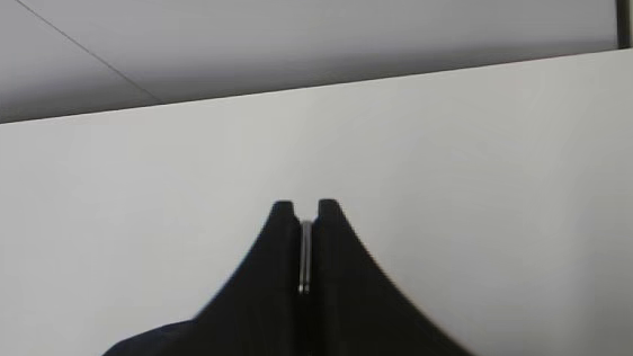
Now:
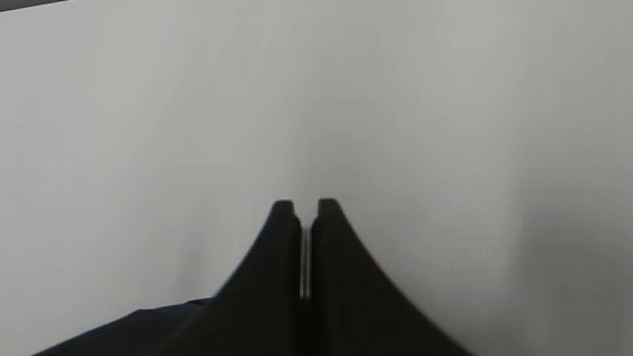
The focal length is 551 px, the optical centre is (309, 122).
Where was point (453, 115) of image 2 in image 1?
[575, 228]
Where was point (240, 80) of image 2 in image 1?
[353, 184]
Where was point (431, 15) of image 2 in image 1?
[545, 132]
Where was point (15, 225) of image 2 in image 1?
[124, 315]
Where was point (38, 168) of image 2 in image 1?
[150, 259]
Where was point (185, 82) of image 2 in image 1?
[298, 184]
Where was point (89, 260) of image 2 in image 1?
hidden
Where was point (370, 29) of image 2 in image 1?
[483, 142]
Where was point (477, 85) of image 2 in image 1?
[597, 199]
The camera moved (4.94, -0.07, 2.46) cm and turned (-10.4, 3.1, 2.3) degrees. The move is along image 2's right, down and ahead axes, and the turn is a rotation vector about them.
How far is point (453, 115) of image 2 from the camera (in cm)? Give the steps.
Same point in image 1: (575, 228)
Lens distortion: small
Without the rotation = (575, 228) rotated by (10.4, -3.1, -2.3) degrees = (537, 116)
Parallax in x = 537 - 453 = 84 px
Pixels from centre = 537 - 309 = 228 px
Depth = (focal length * move right - pixels from centre * move ahead) / parallax = (551 * 4.94 - 228 * 2.46) / 84 = (2721.94 - 560.88) / 84 = 2161.06 / 84 = 25.7 cm
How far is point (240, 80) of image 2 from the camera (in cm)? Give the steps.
Same point in image 1: (353, 184)
Lens distortion: small
Without the rotation = (353, 184) rotated by (10.4, -3.1, -2.3) degrees = (323, 82)
Parallax in x = 323 - 240 = 83 px
Pixels from centre = 323 - 309 = 14 px
Depth = (focal length * move right - pixels from centre * move ahead) / parallax = (551 * 4.94 - 14 * 2.46) / 83 = (2721.94 - 34.44) / 83 = 2687.5 / 83 = 32.4 cm
